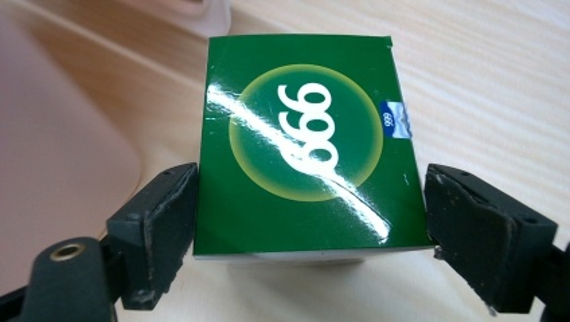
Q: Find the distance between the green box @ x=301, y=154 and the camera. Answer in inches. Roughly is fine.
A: 4
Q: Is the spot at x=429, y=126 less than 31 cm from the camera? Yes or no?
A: Yes.
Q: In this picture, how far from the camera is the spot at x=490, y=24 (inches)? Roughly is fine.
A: 9
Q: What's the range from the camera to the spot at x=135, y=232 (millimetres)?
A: 62
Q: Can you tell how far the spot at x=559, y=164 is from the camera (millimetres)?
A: 187
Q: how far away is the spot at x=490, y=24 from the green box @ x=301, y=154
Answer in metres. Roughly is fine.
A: 0.24
